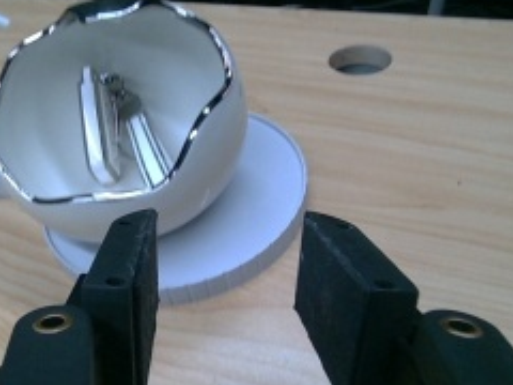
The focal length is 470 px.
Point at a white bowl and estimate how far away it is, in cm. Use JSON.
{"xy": [125, 24], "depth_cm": 24.6}
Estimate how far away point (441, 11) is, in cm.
138.0
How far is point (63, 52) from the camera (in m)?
0.26
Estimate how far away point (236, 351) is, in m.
0.22
